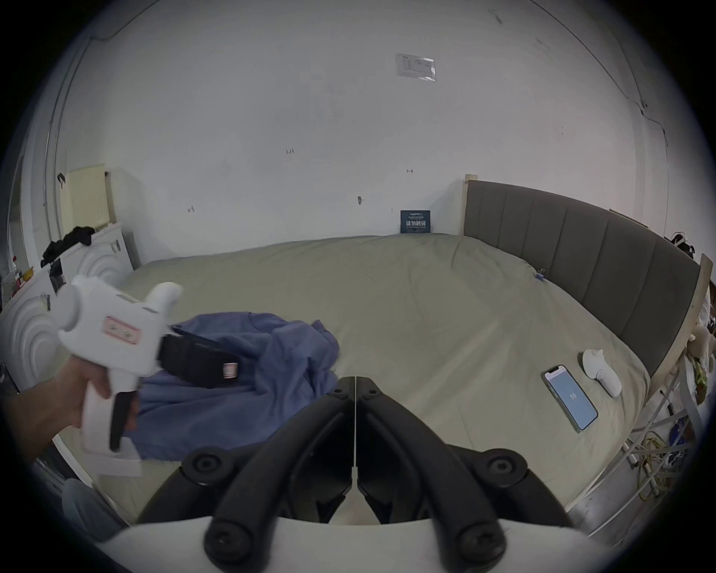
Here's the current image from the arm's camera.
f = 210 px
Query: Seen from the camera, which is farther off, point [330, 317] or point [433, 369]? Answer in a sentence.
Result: Between point [330, 317] and point [433, 369], the one lying at greater depth is point [330, 317].
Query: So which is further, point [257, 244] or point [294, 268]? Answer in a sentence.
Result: Out of point [257, 244] and point [294, 268], the one further from the camera is point [257, 244].
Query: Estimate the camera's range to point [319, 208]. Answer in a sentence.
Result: The camera is separated from point [319, 208] by 104 cm.
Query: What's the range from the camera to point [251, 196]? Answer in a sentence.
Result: The distance from the camera to point [251, 196] is 96 cm.
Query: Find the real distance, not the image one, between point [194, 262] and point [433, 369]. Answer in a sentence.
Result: distance from point [194, 262] to point [433, 369] is roughly 114 cm
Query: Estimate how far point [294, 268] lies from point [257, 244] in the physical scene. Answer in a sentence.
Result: distance from point [257, 244] to point [294, 268] is roughly 54 cm
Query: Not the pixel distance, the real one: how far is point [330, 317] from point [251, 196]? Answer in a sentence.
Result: Taking depth into account, point [330, 317] and point [251, 196] are 89 cm apart.
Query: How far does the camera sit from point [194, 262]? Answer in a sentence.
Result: Along the camera's viewing axis, point [194, 262] is 87 cm out.
